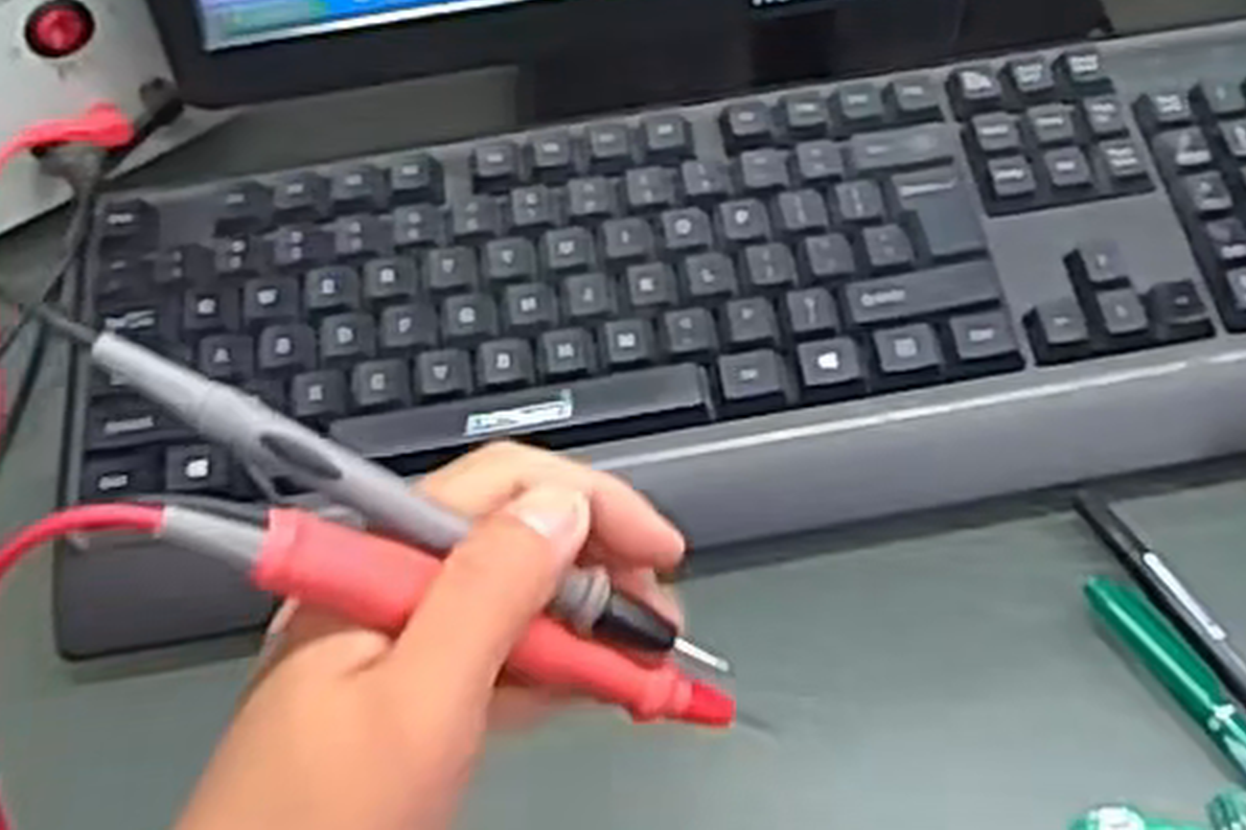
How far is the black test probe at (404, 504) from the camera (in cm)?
31.2
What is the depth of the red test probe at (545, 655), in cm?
30.9
